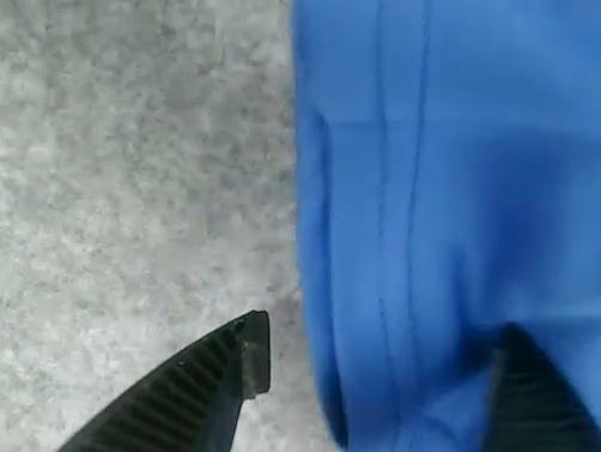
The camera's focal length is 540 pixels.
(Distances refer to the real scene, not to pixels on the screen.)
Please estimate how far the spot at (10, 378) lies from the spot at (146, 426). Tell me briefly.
roughly 10.6 cm
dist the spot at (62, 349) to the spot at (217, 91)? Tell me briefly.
Best guess: 9.6 cm.
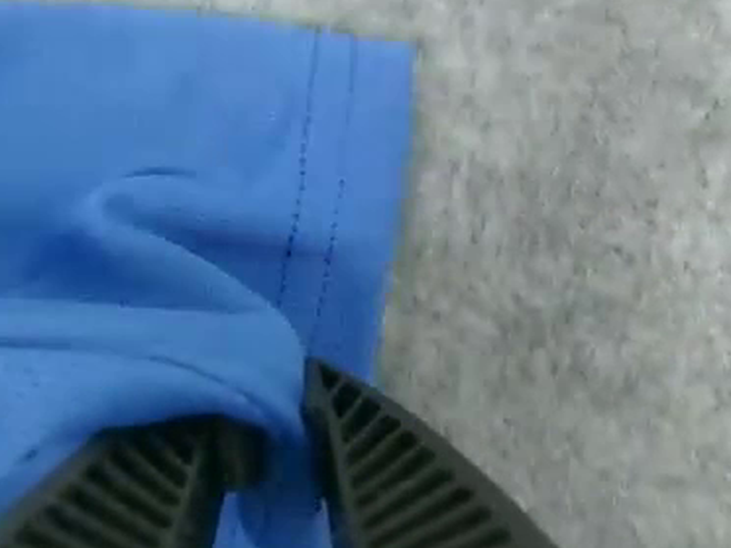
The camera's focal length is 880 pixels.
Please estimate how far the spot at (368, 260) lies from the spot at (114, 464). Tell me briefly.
roughly 6.8 cm
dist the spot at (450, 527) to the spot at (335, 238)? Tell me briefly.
Best guess: 7.3 cm.
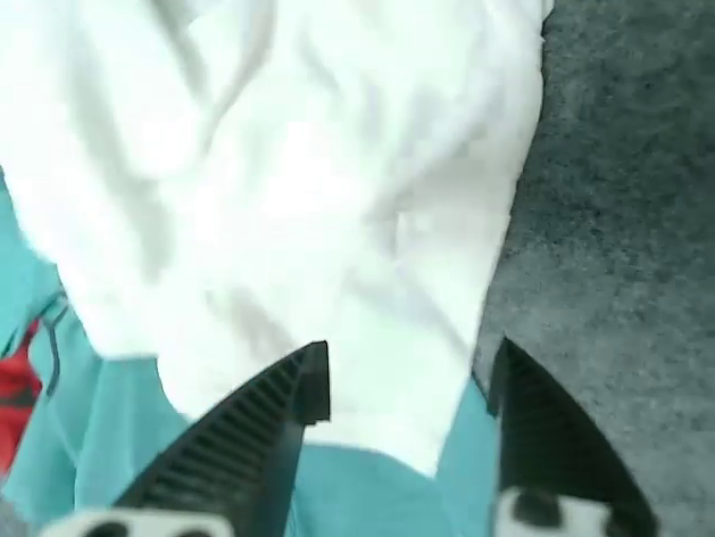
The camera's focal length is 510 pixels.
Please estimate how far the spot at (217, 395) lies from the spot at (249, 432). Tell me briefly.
roughly 9.2 cm
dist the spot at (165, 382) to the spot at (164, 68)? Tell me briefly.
Best guess: 10.9 cm.
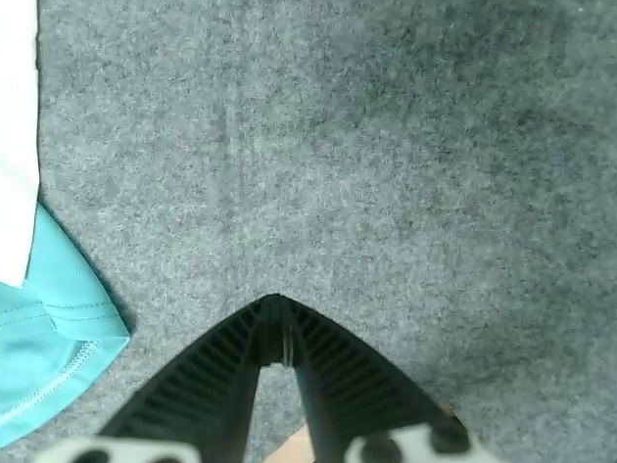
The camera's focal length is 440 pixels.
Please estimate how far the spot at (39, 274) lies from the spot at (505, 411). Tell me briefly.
roughly 25.7 cm
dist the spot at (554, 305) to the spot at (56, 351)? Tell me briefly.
Best guess: 26.2 cm.
